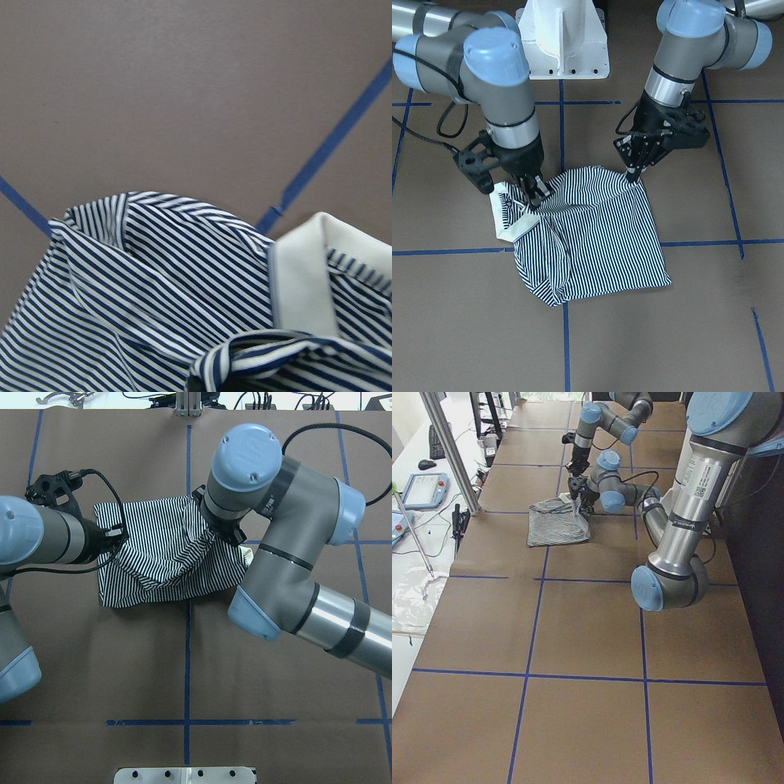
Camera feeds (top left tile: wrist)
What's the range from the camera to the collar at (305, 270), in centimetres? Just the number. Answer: 25.8
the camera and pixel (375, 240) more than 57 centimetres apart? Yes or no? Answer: no
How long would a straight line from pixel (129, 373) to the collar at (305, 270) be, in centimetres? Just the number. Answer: 14.7
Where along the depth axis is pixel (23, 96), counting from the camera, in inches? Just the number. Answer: 12.9
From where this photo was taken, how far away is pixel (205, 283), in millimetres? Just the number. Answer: 273
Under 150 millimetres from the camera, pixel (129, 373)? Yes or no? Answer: no
